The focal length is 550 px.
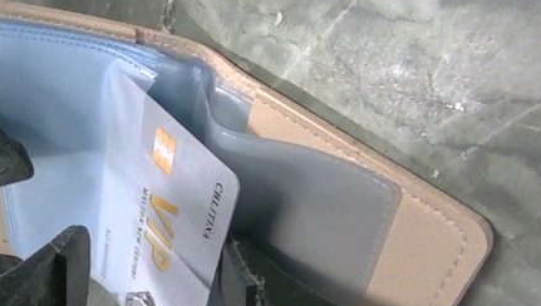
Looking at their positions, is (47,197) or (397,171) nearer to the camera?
(397,171)

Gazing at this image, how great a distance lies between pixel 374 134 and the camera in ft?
0.38

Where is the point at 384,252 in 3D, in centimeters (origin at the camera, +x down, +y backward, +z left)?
(2.1, -11.9, -2.3)

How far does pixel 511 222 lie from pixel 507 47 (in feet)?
0.10

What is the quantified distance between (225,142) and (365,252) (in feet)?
0.14

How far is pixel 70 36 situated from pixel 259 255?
0.08 meters

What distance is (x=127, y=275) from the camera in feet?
0.57

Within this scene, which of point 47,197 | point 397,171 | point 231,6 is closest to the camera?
point 397,171

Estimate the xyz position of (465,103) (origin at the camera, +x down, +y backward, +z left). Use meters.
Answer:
(-0.008, -0.101, -0.033)

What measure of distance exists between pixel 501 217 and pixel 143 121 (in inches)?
3.43

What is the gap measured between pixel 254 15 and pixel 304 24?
0.01m

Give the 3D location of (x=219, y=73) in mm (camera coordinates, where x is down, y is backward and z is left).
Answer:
(-20, -139, 13)

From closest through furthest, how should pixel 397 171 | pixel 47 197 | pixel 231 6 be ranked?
pixel 397 171 → pixel 231 6 → pixel 47 197

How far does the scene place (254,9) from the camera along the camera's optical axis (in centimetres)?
13.0

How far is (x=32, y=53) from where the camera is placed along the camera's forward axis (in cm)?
14.0

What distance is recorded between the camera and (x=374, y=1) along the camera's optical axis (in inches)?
4.24

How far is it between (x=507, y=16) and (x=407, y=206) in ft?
0.13

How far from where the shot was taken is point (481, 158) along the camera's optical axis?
101mm

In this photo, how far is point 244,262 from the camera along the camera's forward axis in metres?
0.11

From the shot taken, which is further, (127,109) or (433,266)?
(127,109)

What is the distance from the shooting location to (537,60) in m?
0.09

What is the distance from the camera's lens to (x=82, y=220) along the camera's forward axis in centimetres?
17.5

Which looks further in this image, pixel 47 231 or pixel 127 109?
pixel 47 231
